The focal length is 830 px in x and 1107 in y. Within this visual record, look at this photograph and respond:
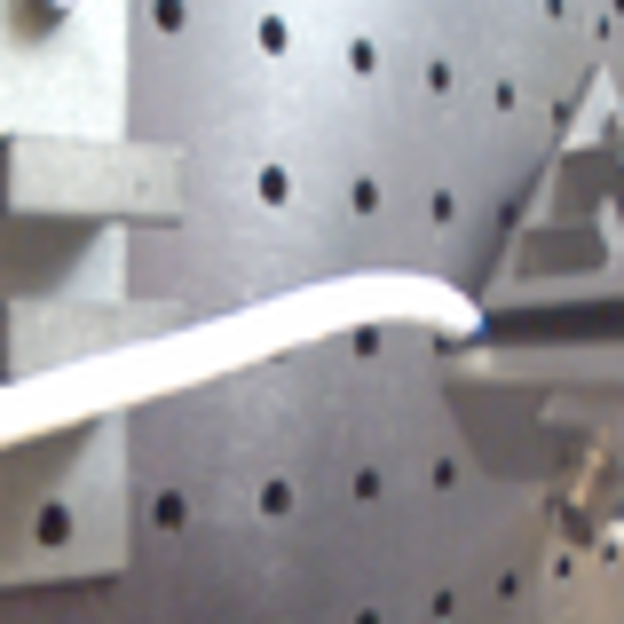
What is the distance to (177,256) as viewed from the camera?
15.7 centimetres

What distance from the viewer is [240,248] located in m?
0.166

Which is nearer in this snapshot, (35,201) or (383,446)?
(35,201)

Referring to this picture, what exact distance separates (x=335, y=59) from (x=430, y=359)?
5.8 centimetres

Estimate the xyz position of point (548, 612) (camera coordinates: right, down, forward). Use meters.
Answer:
(0.067, 0.064, 0.223)

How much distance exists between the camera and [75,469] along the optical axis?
141mm

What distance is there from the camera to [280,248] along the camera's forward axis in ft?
0.563

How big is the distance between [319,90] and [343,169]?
14mm

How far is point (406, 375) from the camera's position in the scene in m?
0.192

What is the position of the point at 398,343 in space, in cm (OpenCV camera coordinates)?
(2.0, 0.5, 19.0)

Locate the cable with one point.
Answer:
[193, 375]

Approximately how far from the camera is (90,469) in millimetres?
143

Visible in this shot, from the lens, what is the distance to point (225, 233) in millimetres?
164

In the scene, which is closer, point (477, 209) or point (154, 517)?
point (154, 517)

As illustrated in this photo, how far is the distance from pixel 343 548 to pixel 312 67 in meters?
0.079

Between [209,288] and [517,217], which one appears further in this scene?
[517,217]

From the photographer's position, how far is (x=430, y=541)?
0.195 m

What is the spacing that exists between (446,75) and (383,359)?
59 mm
